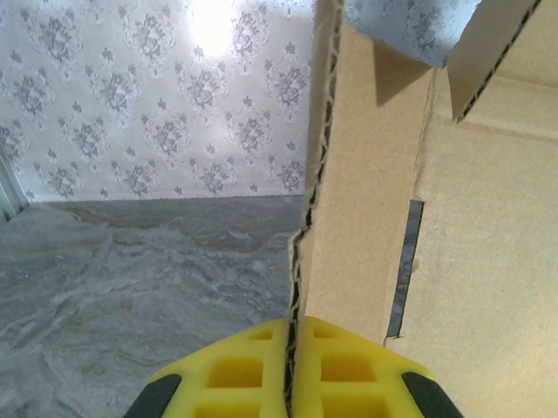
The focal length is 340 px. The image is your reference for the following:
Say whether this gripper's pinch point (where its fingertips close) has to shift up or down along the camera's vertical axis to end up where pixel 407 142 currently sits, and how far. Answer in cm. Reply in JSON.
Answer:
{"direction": "up", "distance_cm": 5.9}

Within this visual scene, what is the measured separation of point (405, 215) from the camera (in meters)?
0.131

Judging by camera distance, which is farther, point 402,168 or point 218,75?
point 218,75

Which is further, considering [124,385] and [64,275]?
[64,275]

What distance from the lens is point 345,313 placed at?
129mm

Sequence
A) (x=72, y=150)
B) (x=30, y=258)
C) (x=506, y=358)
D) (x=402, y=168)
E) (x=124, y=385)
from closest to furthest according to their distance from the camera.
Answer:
1. (x=402, y=168)
2. (x=506, y=358)
3. (x=124, y=385)
4. (x=30, y=258)
5. (x=72, y=150)

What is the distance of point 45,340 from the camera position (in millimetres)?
302

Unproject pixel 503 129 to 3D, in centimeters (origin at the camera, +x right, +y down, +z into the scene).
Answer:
(8.5, -3.1, 13.1)

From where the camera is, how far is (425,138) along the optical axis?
12.6cm

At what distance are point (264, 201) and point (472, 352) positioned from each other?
389 mm

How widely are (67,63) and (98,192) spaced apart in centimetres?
18.5

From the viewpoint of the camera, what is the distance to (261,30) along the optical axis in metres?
0.422

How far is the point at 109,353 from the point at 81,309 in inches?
2.80

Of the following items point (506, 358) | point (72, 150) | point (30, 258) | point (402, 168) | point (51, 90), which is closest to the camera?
point (402, 168)

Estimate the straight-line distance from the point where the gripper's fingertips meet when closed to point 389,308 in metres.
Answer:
0.060

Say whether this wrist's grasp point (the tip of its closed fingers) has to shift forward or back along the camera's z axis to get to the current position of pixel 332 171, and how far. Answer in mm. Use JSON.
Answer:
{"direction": "forward", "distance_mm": 21}

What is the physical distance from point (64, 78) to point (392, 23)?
0.427m

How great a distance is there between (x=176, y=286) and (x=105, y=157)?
25.6 cm

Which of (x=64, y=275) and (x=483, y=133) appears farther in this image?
(x=64, y=275)

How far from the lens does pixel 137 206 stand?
51.2 cm

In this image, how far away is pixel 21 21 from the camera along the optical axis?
41.0 centimetres

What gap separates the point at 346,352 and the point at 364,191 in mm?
64

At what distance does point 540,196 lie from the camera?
0.140m

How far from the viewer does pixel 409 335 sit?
0.476ft

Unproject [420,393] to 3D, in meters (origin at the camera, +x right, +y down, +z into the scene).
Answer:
(0.023, 0.030, 0.056)

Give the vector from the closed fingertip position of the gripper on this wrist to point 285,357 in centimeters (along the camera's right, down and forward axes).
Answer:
(-0.1, -0.6, -2.6)

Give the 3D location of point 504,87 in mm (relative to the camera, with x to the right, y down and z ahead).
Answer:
(82, -45, 126)
